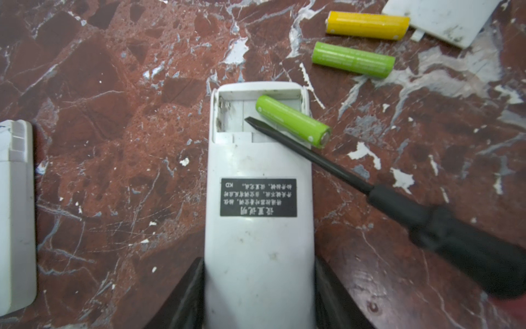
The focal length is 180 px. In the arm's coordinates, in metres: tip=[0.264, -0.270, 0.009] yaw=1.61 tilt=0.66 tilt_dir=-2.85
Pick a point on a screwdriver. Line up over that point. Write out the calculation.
Screwdriver: at (466, 254)
Going straight down, the gripper lands at: (260, 270)
Offset right in the picture ≈ 0.070 m
Offset up in the picture ≈ 0.017 m
Picture right, in the arm's axes = (cos(yaw), sin(yaw)) = (cos(1.61), sin(1.61)) = (-0.039, 0.999)
Picture up, in the arm's axes = (-sin(yaw), cos(yaw)) = (-0.999, -0.039)
Move = offset right × picture right + offset up × picture up = 0.070 × (-0.039, 0.999) + 0.017 × (-0.999, -0.039) = (-0.020, 0.069) m
Goal = tip + move = (0.264, -0.270) + (-0.020, 0.069) = (0.244, -0.201) m
Length of the move = √((-0.020)² + 0.069²) = 0.072 m
Lined up to begin with (within 0.02 m)? 0.072 ≥ 0.02, so no
